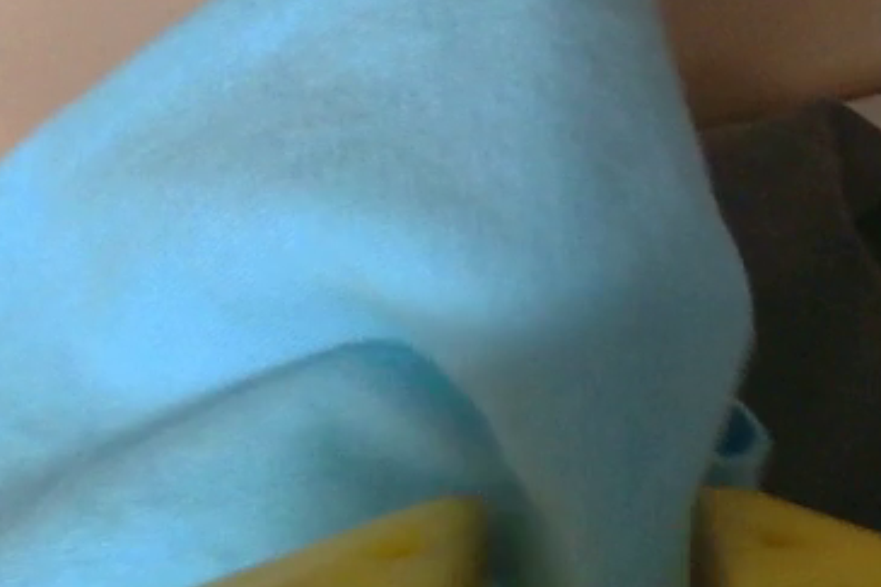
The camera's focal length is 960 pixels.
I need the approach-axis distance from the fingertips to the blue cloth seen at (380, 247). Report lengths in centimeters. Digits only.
3

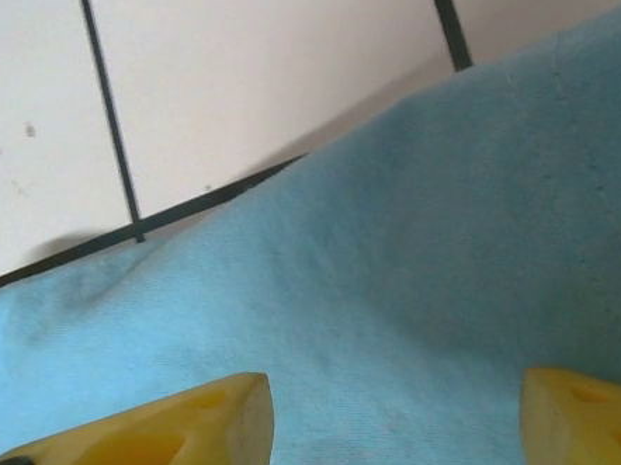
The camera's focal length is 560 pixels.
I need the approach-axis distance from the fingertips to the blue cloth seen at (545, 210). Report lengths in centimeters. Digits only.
2

